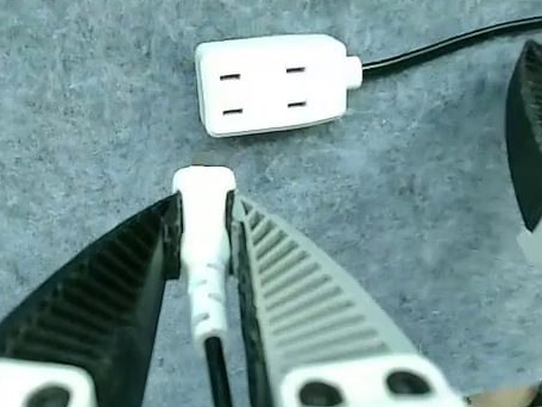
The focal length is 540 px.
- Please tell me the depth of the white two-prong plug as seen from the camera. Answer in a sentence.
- The camera sees the white two-prong plug at a depth of 13.6 cm.
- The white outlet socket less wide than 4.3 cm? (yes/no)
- Yes
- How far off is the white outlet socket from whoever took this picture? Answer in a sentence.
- The white outlet socket lies at roughly 18.1 cm from the camera.
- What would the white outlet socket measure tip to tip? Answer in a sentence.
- At full length, the white outlet socket measures close to 6.0 cm.
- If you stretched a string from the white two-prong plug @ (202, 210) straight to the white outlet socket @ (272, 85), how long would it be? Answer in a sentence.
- The segment joining the white two-prong plug and the white outlet socket has a length of 6.2 cm.
